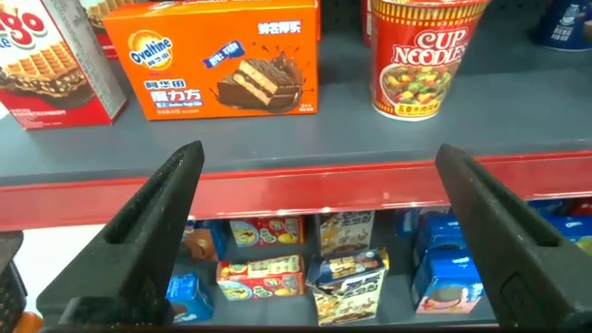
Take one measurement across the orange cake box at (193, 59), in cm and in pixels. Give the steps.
True size ≈ 16.2 cm
Opposite edges: (121, 62), (317, 55)
Size in pixels = √((317 − 121)² + (62 − 55)²) = 196 px
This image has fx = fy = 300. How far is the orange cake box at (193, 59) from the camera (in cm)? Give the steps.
Depth = focal length × true size / size in pixels = 300 × 16.2 / 196 = 24.8 cm
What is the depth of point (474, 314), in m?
0.519
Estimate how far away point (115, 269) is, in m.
0.070
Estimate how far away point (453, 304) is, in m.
0.502
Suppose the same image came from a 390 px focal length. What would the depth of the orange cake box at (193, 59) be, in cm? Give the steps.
Depth = focal length × true size / size in pixels = 390 × 16.2 / 196 = 32.2 cm
